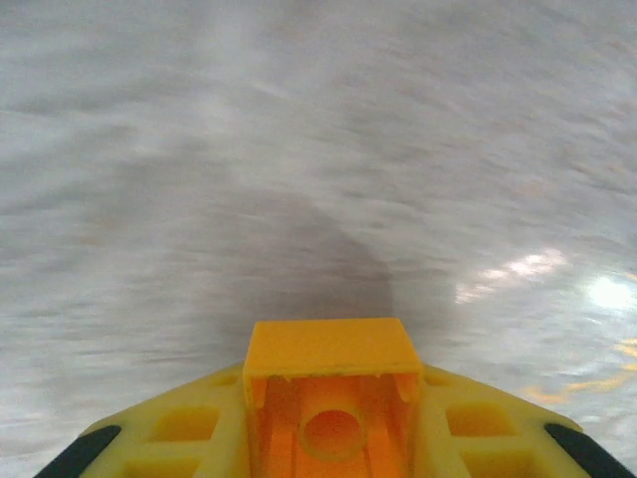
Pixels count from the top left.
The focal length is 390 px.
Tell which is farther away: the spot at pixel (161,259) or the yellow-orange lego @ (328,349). The spot at pixel (161,259).
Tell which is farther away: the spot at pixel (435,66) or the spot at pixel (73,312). The spot at pixel (73,312).
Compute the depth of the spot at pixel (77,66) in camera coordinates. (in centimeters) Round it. 10 cm.
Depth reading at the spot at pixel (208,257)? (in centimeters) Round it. 10 cm.
